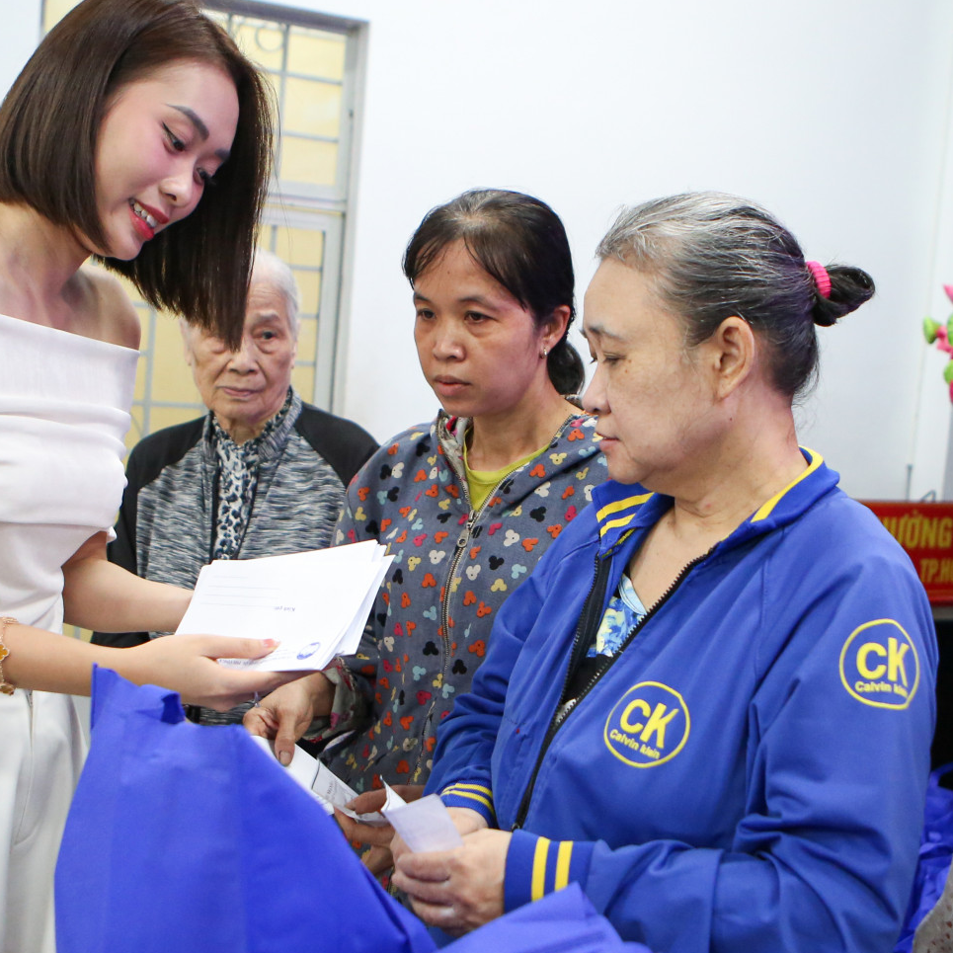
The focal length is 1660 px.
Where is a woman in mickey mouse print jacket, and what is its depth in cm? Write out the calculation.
Pixel: (453, 487)
Edge pixels: (370, 860), (536, 202)
Size in the image = √((536 - 370)² + (860 - 202)²) = 679 px
Actual size ≈ 74.2 cm
Depth = focal length × actual size / size in the image = 1660 × 74.2 / 679 = 181.4 cm
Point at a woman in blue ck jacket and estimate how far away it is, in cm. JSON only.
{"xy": [704, 645], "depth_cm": 133.8}
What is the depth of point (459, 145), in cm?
339.0
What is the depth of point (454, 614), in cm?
177.1
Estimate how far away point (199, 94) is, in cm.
152.1
